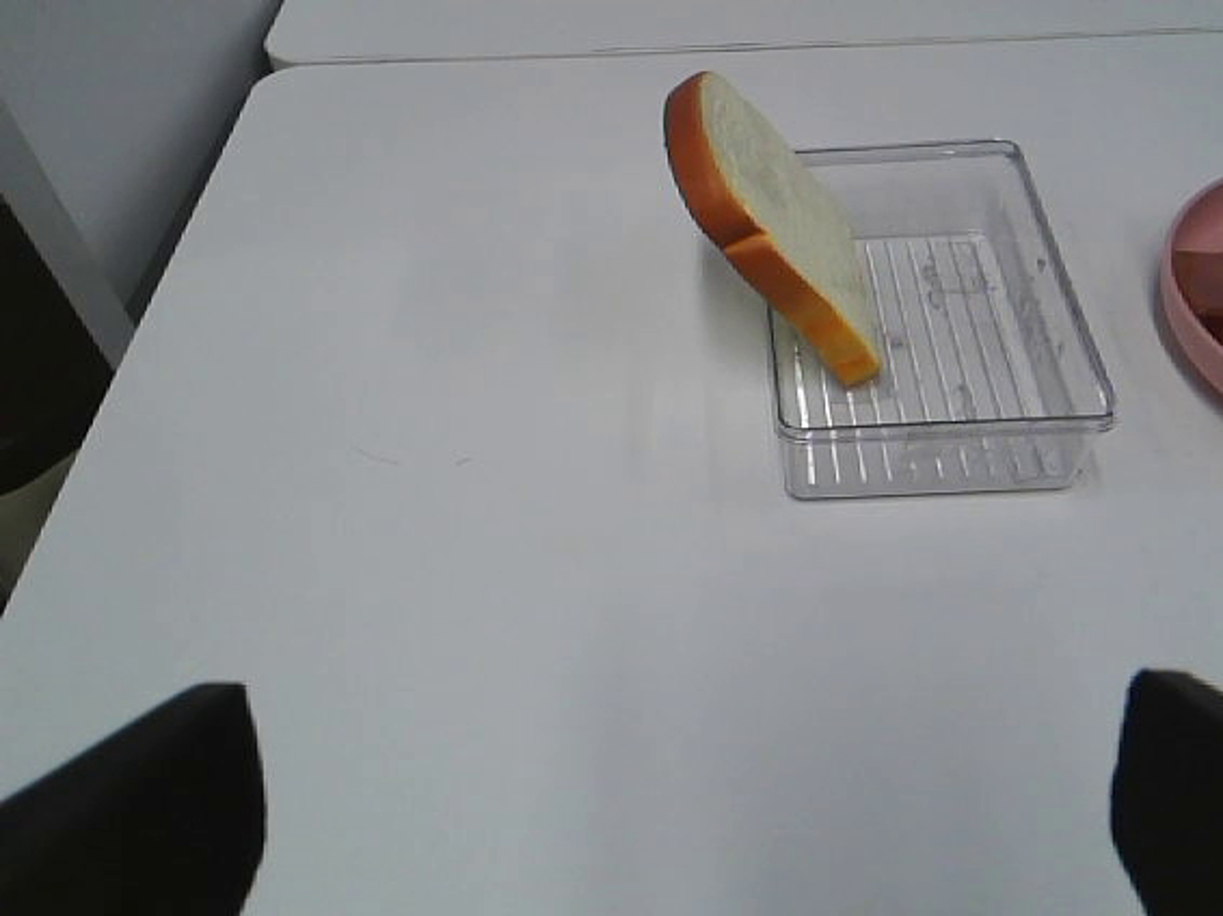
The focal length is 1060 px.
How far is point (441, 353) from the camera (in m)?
0.522
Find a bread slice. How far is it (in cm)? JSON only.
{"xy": [746, 189], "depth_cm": 43.4}
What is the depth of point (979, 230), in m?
0.562
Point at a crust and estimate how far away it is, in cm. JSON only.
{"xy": [852, 357], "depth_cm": 47.7}
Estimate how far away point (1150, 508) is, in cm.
44.5
